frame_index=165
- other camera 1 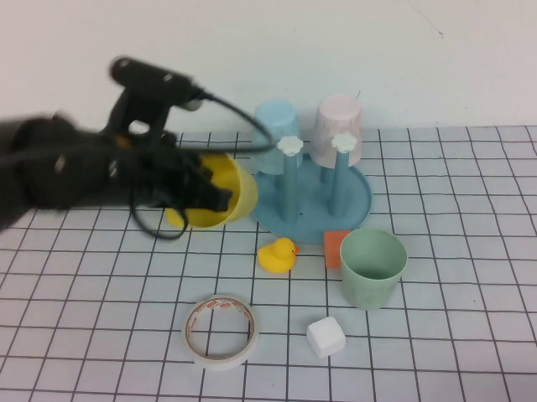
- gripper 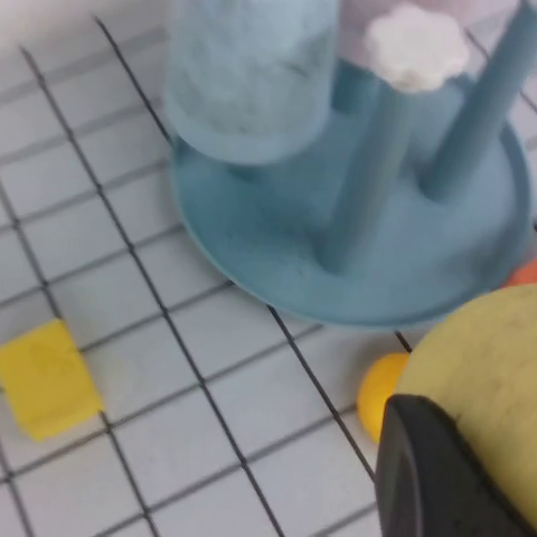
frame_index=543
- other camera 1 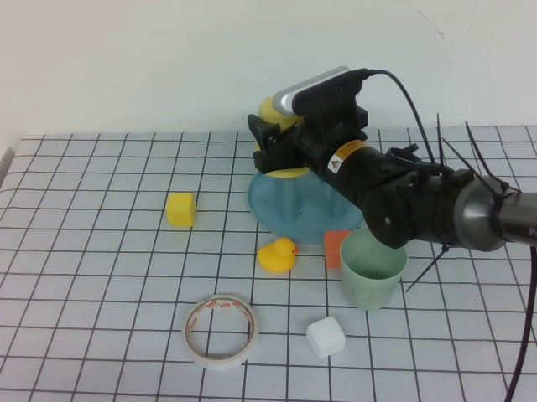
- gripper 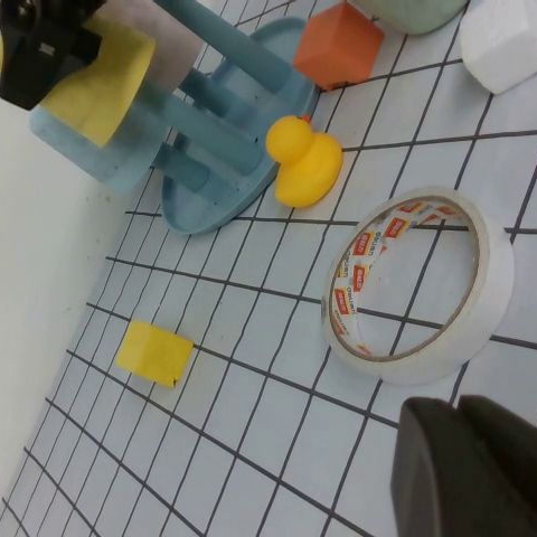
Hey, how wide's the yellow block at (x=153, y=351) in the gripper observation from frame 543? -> The yellow block at (x=153, y=351) in the gripper observation from frame 543: about 4.8 centimetres.
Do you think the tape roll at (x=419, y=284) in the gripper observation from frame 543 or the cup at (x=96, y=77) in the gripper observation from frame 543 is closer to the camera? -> That would be the tape roll.
